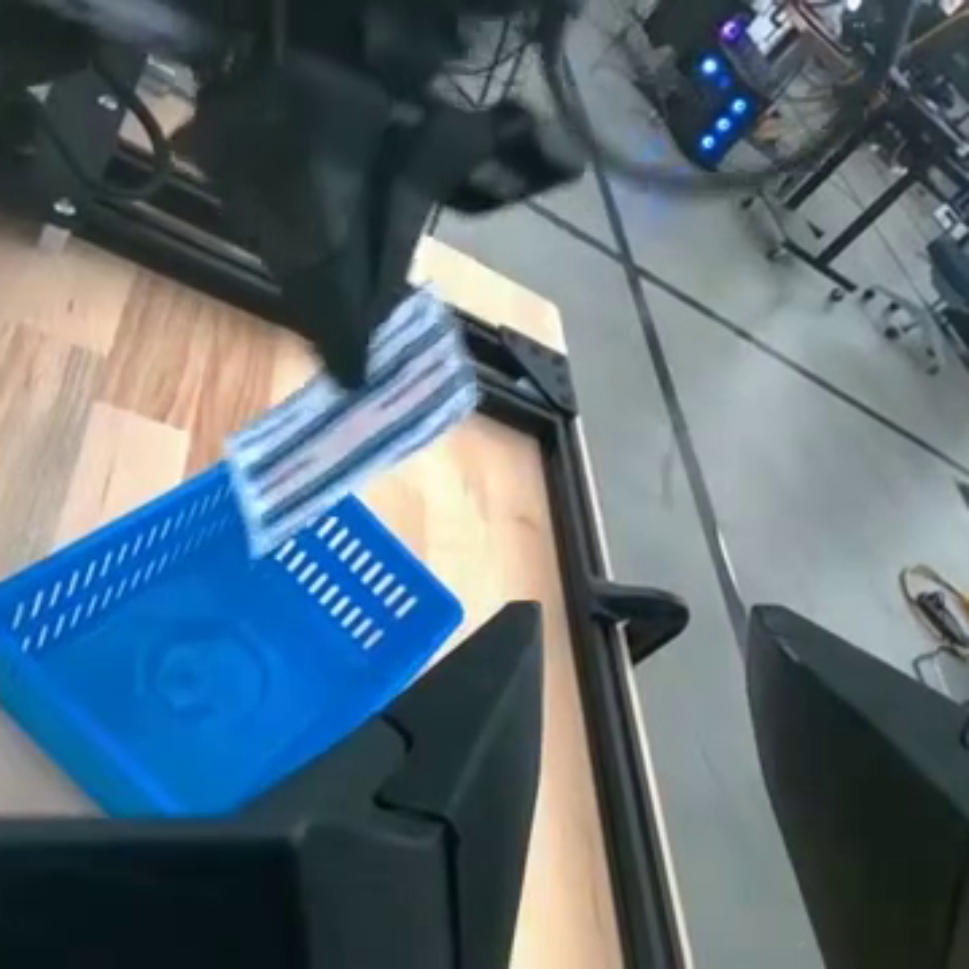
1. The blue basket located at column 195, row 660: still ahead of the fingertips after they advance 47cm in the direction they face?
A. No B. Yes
A
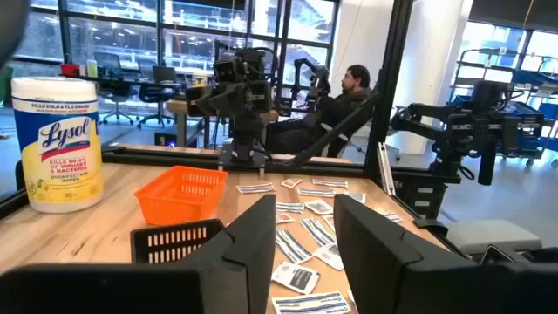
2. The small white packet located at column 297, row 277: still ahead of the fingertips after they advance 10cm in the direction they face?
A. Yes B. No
A
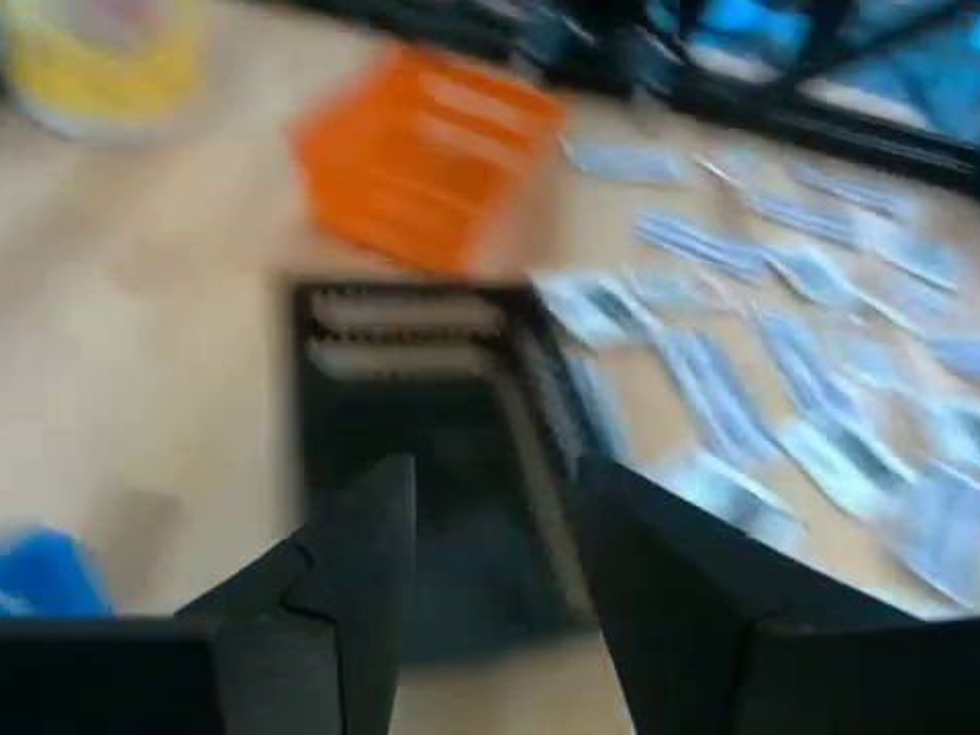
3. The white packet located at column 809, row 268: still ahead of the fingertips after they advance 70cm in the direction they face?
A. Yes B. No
B
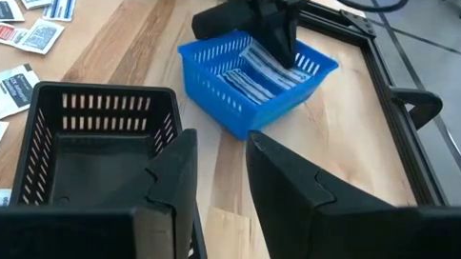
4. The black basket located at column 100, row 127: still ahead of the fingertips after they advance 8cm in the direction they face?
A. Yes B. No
A
